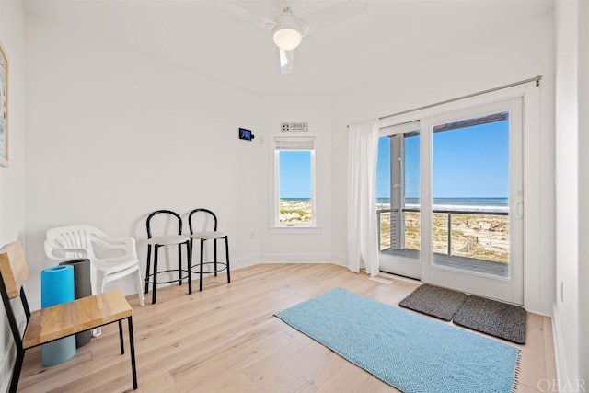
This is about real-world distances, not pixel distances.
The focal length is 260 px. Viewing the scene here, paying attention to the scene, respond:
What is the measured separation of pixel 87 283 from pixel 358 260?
2.93 metres

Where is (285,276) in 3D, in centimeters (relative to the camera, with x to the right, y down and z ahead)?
(-11, 104, 335)

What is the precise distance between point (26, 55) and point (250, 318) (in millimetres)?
2972

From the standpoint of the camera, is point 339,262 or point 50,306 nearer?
point 50,306

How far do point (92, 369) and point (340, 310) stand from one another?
1.84 m

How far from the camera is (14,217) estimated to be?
6.10 feet

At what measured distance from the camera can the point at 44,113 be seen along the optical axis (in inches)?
90.0

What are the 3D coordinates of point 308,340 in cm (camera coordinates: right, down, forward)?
(11, 107, 193)

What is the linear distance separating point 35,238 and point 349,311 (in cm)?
284

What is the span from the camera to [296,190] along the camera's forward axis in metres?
4.13

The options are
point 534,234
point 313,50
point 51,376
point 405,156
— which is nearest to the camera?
point 51,376

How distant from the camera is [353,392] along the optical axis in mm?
1416

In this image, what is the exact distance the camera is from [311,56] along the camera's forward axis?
113 inches

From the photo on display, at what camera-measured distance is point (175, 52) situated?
2844mm

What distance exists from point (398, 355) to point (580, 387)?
91cm

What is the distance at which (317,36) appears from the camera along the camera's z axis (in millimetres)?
2516

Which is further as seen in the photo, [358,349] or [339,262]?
[339,262]

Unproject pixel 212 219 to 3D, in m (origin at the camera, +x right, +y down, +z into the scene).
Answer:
(-1.12, 0.31, 3.49)

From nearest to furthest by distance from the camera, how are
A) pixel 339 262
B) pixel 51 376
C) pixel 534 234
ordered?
1. pixel 51 376
2. pixel 534 234
3. pixel 339 262

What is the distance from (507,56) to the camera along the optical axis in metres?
2.41

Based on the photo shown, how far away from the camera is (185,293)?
112 inches

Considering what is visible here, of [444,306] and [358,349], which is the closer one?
[358,349]

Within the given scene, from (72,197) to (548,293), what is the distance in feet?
14.3
